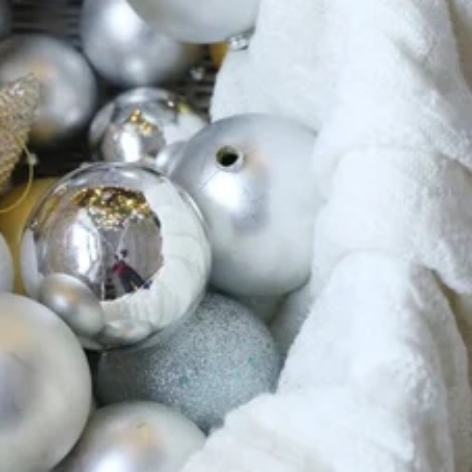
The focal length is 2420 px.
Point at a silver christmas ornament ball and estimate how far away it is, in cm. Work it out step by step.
Position in the image: (115, 254)
Opposite edges: (34, 211), (200, 298)
Size in pixels = √((200 − 34)² + (298 − 211)²) = 187 px
True size ≈ 7.7 cm
Distance = focal length × true size ÷ size in pixels = 2420 × 7.7 ÷ 187 = 99.6 cm
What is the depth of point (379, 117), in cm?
96.3
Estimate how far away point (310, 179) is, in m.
1.02
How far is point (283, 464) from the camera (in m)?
0.89
